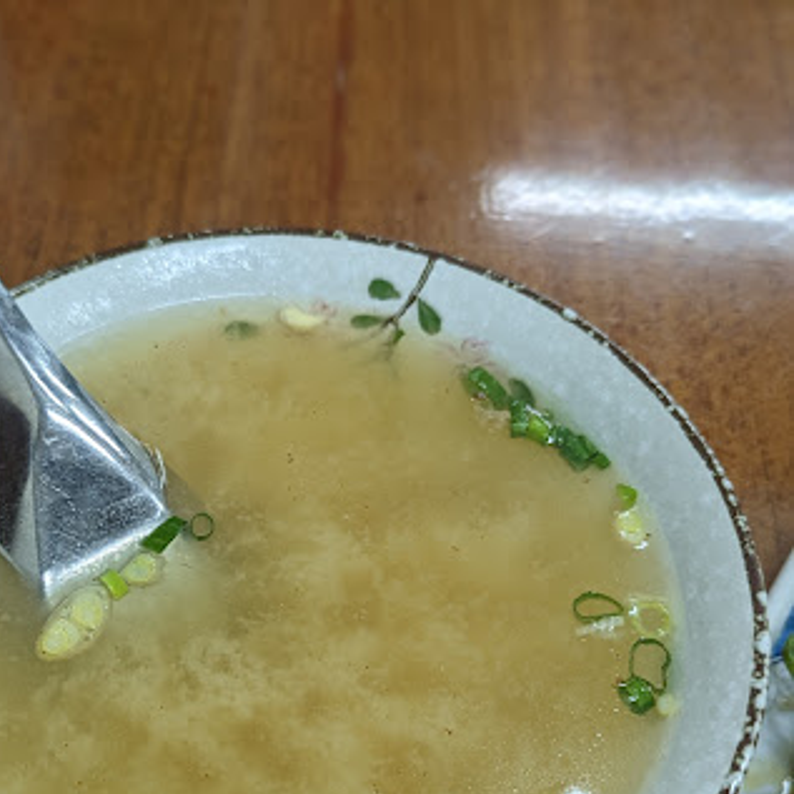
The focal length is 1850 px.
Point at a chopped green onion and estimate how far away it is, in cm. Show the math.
Location: (73, 622)
Opposite edges: (41, 657), (106, 589)
Size in the image = √((106 - 41)² + (657 - 589)²) = 94 px
Physical size ≈ 1.6 cm
Distance from the camera = focal length × physical size / size in the image = 1850 × 1.6 / 94 = 31.5 cm
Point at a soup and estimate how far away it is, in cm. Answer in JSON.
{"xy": [299, 652], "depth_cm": 31.2}
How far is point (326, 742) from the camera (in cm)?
30.1
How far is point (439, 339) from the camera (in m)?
0.35
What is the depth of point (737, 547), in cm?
30.2
